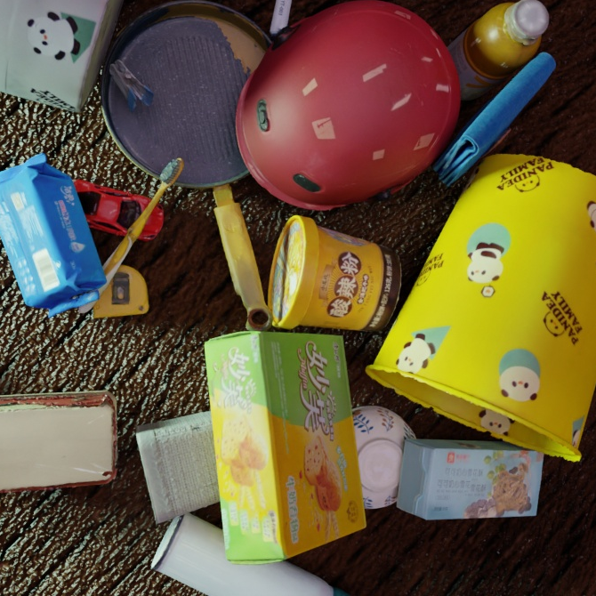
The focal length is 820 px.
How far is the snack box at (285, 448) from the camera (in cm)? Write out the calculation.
Opposite edges: (269, 332), (293, 557)
Physical size ≈ 22.5 cm
Size in pixels = √((293 − 269)² + (557 − 332)²) = 226 px
Depth = focal length × physical size / size in pixels = 820 × 22.5 / 226 = 81.6 cm
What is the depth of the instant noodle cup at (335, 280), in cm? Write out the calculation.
Opposite edges: (269, 275), (401, 275)
Physical size ≈ 14.0 cm
Size in pixels = 401 − 269 = 132 px
Depth = focal length × physical size / size in pixels = 820 × 14.0 / 132 = 87.0 cm
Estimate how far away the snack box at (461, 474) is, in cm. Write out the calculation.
Opposite edges: (400, 478), (540, 484)
Physical size ≈ 15.3 cm
Size in pixels = √((540 − 400)² + (484 − 478)²) = 140 px
Depth = focal length × physical size / size in pixels = 820 × 15.3 / 140 = 89.6 cm
